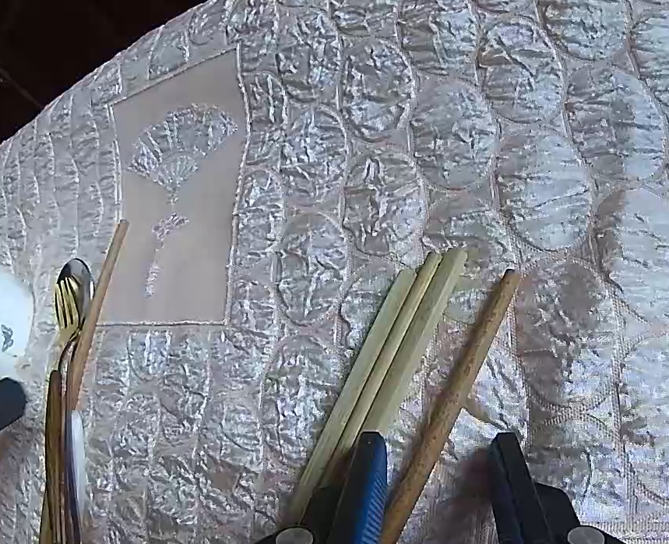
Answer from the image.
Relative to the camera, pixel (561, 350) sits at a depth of 11.8 cm.
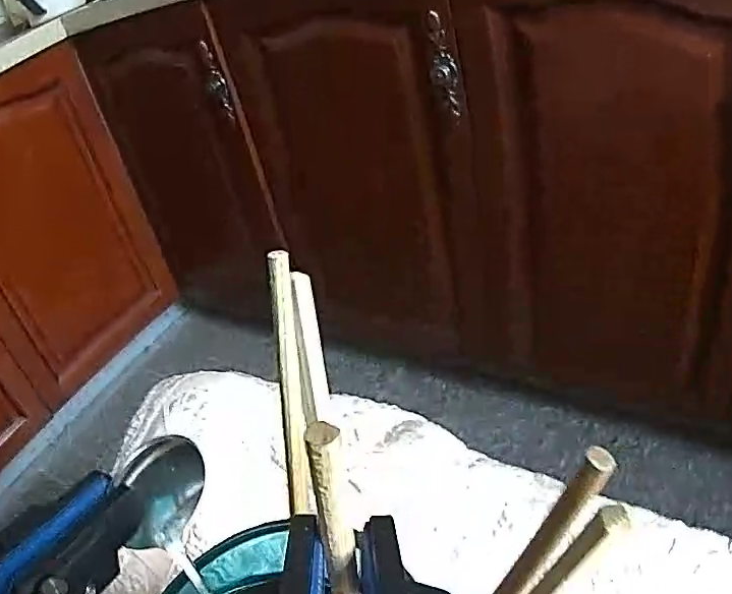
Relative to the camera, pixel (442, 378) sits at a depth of 117.0 cm.
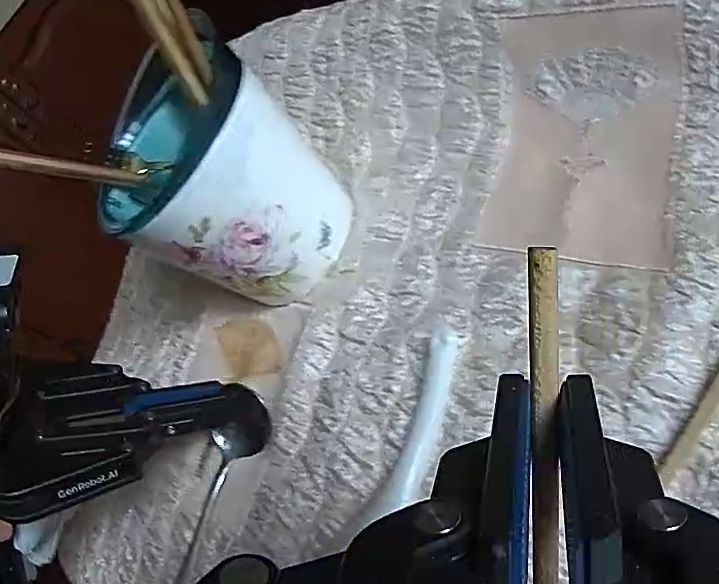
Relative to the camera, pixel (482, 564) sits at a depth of 7.6 cm.
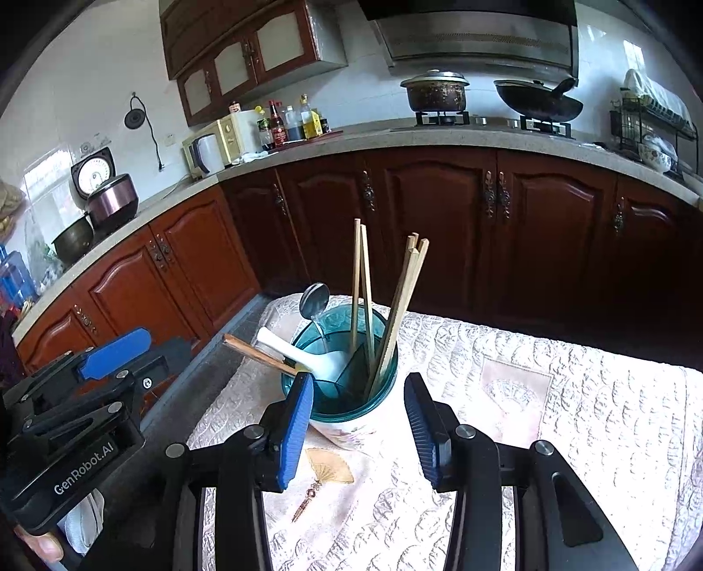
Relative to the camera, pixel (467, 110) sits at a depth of 91.1 cm.
